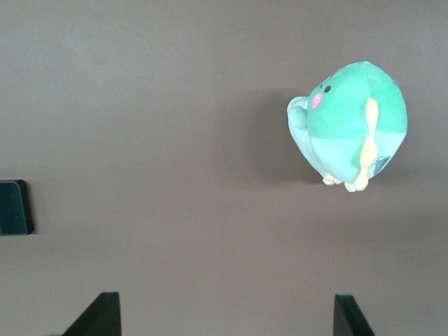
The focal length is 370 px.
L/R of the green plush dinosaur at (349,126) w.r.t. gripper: Right.
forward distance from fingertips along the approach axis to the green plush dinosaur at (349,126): 20.5 centimetres.
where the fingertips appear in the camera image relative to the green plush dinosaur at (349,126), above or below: Below.
